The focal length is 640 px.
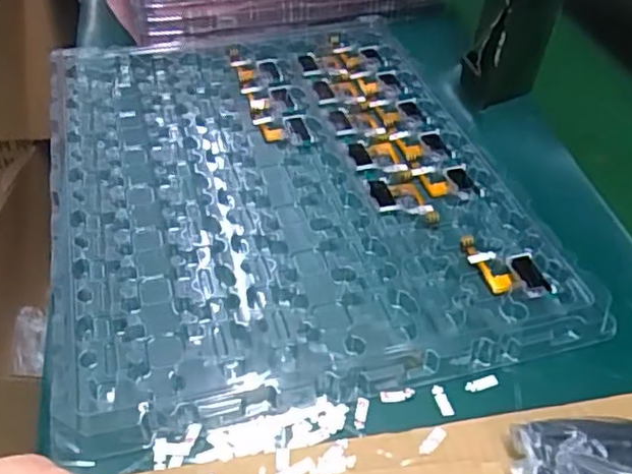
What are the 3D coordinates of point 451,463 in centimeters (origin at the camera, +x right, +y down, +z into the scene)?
(6.3, 10.6, 29.8)

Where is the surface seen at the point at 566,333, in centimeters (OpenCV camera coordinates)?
(13.7, 5.3, 35.5)

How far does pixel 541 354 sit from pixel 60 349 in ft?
0.843

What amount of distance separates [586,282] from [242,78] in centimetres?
32.0

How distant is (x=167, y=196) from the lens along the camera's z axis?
431mm

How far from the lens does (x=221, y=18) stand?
1.897 feet

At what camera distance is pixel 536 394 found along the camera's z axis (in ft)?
1.096

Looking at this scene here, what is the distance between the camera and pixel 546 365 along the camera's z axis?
0.350 meters

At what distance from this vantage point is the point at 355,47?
22.92 inches

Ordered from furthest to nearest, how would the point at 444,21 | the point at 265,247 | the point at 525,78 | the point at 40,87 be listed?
the point at 40,87, the point at 444,21, the point at 525,78, the point at 265,247

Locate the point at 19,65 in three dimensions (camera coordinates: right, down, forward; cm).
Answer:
(-32.4, -18.8, 68.5)

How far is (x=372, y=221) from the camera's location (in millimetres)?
418

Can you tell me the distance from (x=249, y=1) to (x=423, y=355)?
38.4 cm

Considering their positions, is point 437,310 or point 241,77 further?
point 241,77

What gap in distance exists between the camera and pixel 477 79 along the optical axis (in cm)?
49.9

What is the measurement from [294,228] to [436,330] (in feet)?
0.376

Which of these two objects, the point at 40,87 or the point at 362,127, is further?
the point at 40,87

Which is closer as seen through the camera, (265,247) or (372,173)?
(265,247)

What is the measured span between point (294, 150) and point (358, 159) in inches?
1.89

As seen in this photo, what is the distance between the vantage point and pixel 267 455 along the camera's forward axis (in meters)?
0.299

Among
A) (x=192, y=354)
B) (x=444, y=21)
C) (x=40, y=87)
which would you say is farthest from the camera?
(x=40, y=87)

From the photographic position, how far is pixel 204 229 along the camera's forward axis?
1.333 ft

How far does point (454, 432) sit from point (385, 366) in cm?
4.6
